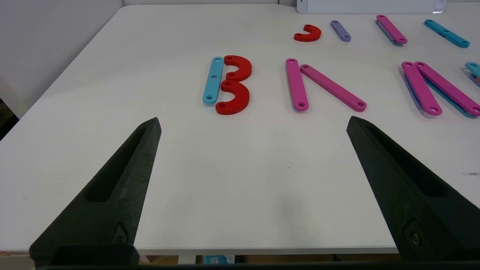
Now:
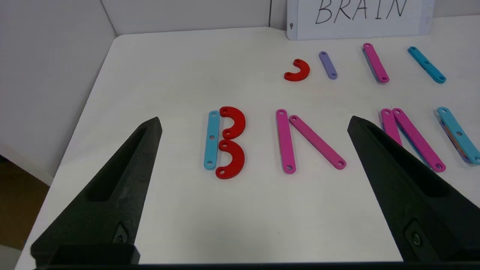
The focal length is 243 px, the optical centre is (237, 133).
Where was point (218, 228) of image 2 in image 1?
[213, 158]
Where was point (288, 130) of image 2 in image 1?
[300, 75]
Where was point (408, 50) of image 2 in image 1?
[425, 22]
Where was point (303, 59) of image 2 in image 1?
[313, 24]
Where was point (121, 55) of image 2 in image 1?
[126, 19]
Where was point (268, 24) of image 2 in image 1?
[278, 2]
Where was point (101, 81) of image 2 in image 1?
[101, 35]
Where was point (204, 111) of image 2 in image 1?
[207, 57]
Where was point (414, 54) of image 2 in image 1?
[431, 25]
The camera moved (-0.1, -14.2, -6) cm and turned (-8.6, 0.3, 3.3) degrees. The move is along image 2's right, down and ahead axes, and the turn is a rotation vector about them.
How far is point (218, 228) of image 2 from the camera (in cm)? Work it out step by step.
Same point in image 1: (213, 158)
Lens distortion: small
Without the rotation = (213, 158) rotated by (8.6, -0.3, -3.3) degrees = (212, 123)
Parallax in y = 123 - 228 = -105 px
Pixels from centre = 123 - 133 = -10 px
Depth = (focal length × move down - pixels from centre × move ahead) / parallax = (243 × (-14.2) - (-10) × (-6)) / (-105) = (-3450.6 - 60) / (-105) = -3510.6 / (-105) = 33.4 cm
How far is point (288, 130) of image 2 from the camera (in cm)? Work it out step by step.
Same point in image 1: (300, 75)
Lens distortion: small
Without the rotation = (300, 75) rotated by (8.6, -0.3, -3.3) degrees = (297, 31)
Parallax in y = 31 - 130 = -99 px
Pixels from centre = 31 - 133 = -102 px
Depth = (focal length × move down - pixels from centre × move ahead) / parallax = (243 × (-14.2) - (-102) × (-6)) / (-99) = (-3450.6 - 612) / (-99) = -4062.6 / (-99) = 41.0 cm
